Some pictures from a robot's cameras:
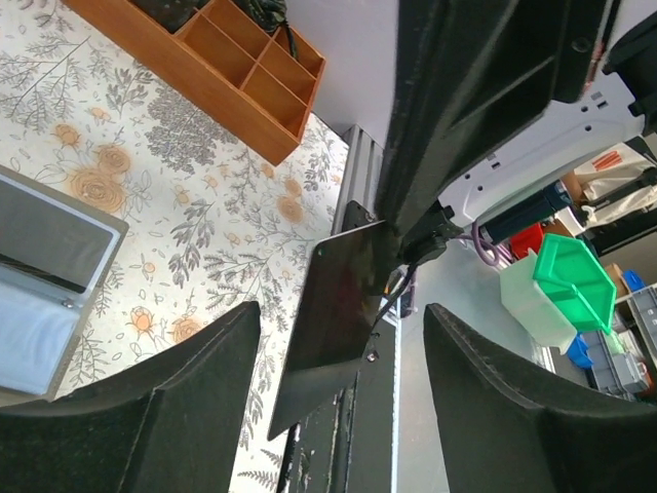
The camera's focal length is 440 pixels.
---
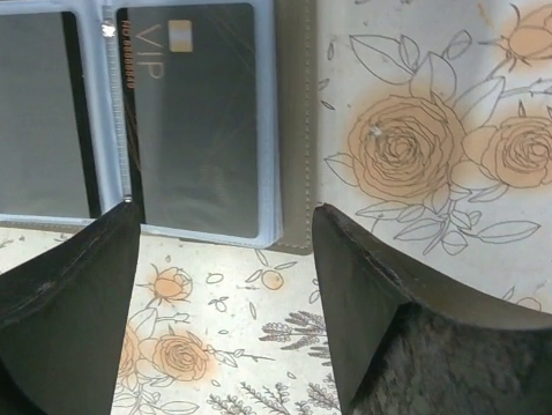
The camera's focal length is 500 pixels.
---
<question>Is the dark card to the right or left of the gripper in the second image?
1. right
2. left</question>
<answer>2</answer>
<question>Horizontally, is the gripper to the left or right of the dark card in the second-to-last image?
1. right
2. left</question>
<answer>1</answer>
